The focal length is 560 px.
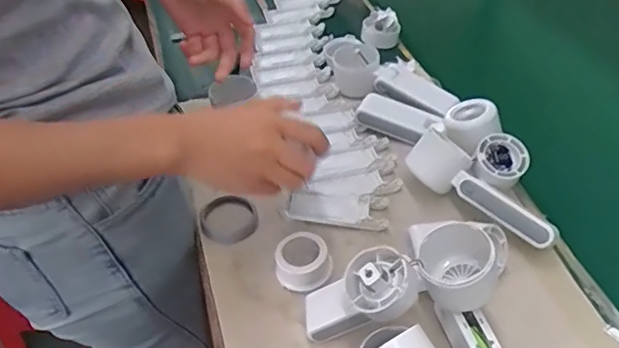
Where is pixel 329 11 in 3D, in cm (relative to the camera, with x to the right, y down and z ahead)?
(3.1, -24.9, 89.0)

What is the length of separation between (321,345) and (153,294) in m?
0.181

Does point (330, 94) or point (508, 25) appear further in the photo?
point (508, 25)

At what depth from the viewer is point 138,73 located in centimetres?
50.9

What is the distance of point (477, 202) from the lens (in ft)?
1.796

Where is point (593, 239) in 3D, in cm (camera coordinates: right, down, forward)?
(56.9, 13.2, 110.9)

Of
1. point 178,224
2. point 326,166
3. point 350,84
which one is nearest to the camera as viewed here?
point 178,224

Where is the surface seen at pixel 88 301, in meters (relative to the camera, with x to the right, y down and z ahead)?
(-0.207, 0.121, 0.529)

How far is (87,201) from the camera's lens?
46.3cm

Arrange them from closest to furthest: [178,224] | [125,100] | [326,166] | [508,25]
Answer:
1. [125,100]
2. [178,224]
3. [326,166]
4. [508,25]

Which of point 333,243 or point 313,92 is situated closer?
point 333,243

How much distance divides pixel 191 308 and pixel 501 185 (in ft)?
1.157

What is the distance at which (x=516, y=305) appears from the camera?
1.630ft

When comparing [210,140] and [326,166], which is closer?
[210,140]

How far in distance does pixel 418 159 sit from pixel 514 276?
0.149 meters

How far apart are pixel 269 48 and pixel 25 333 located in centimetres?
91.9

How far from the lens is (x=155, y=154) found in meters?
0.402

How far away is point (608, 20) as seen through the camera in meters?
1.036

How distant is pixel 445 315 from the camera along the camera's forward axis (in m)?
0.464

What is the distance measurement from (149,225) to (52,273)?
93 millimetres

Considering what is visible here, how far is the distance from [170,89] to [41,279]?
0.208 meters

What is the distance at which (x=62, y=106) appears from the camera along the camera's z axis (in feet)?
1.461

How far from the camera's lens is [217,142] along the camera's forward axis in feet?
1.399
